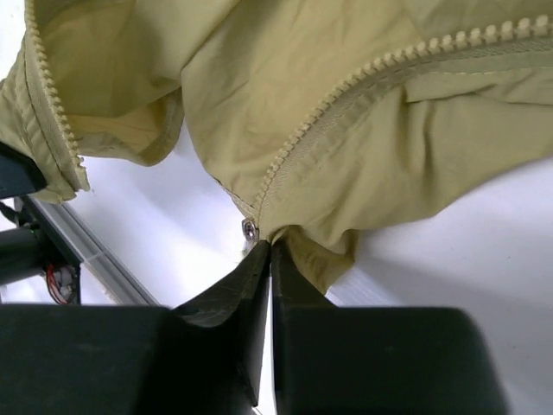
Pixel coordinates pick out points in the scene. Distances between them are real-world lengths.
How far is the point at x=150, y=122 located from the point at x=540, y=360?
21.0 centimeters
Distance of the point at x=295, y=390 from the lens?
2.9 centimeters
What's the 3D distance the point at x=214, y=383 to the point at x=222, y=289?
4.0 centimeters
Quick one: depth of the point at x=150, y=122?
19.8 centimeters
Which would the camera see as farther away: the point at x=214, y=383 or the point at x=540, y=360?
the point at x=540, y=360
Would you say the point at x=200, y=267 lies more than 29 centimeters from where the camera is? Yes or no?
no
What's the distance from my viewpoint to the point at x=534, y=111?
10.0 centimeters
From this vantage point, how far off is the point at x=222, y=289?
9.0 centimeters
